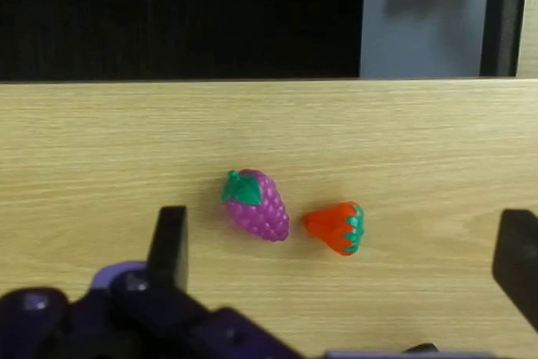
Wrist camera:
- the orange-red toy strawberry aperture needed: 0.051 metres
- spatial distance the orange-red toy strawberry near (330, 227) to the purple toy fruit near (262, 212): 0.064 metres
